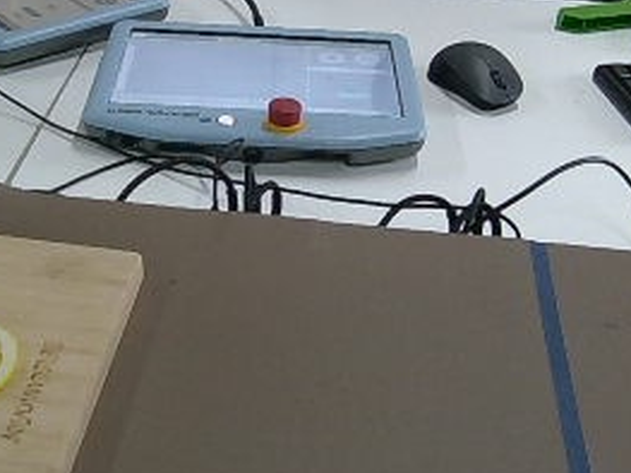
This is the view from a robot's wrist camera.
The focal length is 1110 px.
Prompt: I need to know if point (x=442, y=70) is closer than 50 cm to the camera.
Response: No.

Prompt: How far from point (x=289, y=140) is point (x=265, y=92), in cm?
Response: 9.2 cm.

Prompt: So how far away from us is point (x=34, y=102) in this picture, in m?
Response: 1.014 m.

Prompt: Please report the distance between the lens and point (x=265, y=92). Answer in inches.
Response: 39.4 in.

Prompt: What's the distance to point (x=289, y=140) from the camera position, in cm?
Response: 92.8 cm.

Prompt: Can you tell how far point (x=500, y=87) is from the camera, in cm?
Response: 106.6 cm.

